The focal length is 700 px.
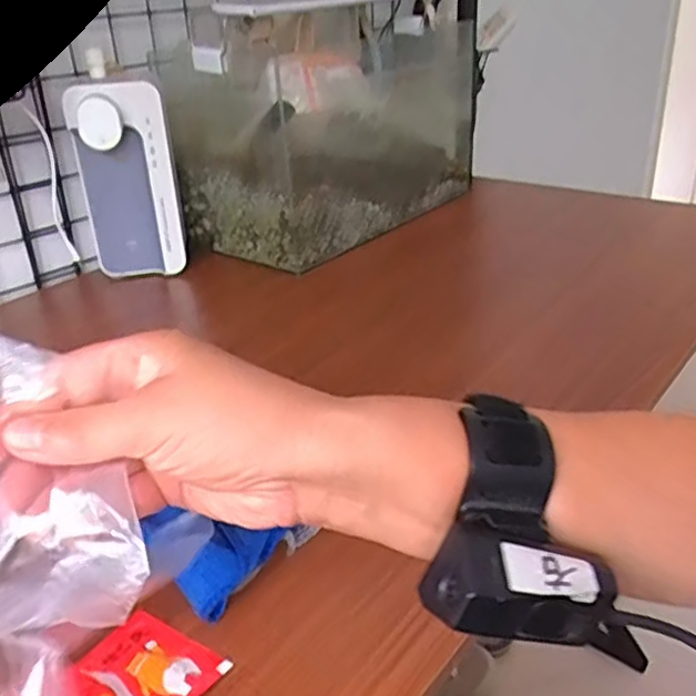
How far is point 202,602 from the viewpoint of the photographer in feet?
1.12

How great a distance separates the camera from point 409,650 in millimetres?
298

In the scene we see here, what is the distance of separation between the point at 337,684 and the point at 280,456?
119 millimetres

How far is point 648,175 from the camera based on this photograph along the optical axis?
6.466ft

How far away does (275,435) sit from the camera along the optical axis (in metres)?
0.25

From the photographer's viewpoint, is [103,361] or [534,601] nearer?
[534,601]

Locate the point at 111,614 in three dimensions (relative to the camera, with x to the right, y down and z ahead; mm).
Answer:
(-87, 98, 256)

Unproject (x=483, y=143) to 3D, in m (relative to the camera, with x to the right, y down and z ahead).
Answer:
(0.439, -0.661, 2.256)

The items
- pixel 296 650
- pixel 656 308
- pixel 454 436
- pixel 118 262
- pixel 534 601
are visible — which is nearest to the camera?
pixel 534 601

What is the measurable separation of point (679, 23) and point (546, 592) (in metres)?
2.29

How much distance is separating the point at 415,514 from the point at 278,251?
501 millimetres

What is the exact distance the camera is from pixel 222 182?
0.75 metres

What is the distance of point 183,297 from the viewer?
2.509ft

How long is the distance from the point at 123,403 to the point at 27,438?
3.8 centimetres

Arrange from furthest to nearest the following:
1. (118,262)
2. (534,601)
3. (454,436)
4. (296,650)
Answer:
(118,262)
(296,650)
(454,436)
(534,601)

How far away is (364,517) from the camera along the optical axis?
274 millimetres

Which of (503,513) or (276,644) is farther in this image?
(276,644)

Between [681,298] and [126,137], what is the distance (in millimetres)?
681

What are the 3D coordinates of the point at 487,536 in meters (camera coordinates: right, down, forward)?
(0.050, 0.068, 0.250)

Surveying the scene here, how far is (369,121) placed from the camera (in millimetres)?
804

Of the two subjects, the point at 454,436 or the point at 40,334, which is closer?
the point at 454,436

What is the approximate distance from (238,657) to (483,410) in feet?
0.54

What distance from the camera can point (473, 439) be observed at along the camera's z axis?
272 millimetres
